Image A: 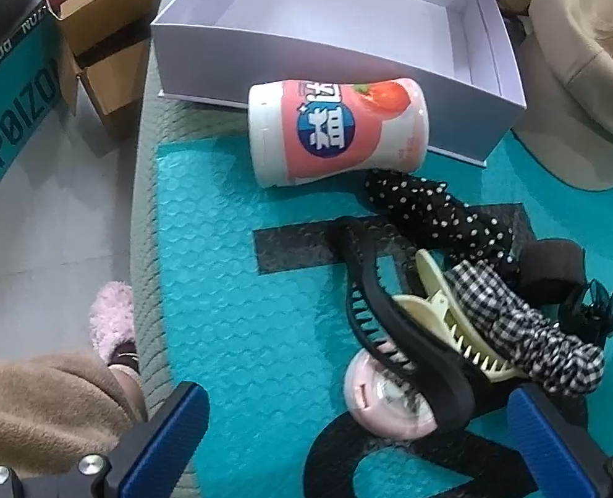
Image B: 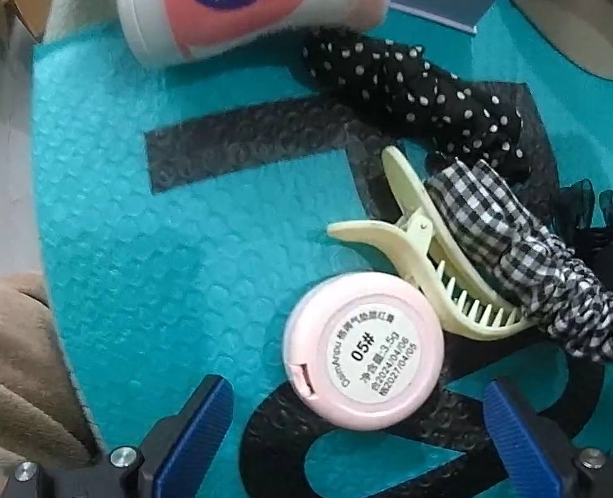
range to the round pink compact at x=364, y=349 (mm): 114
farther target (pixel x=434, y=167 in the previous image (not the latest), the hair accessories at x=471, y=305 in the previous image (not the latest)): pixel x=434, y=167 in the previous image (not the latest)
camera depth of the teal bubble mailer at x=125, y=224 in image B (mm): 127
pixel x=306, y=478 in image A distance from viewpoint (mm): 143
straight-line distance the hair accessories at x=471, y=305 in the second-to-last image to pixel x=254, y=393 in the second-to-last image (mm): 106
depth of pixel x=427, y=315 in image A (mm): 161
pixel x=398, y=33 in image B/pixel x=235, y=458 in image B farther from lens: pixel x=398, y=33 in image B
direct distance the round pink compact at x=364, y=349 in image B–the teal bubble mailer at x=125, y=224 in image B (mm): 94
